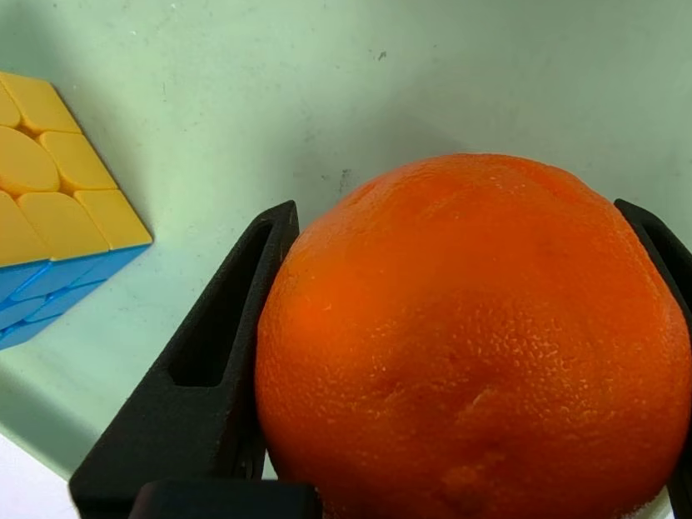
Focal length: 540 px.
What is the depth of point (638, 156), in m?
0.137
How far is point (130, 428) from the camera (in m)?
0.075
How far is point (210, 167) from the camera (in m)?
0.154
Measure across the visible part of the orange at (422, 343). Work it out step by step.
True size ≈ 6.5 cm
Opposite edges: (258, 342), (689, 345)
Size in pixels = √((689 − 258)² + (345 − 342)²) = 431 px
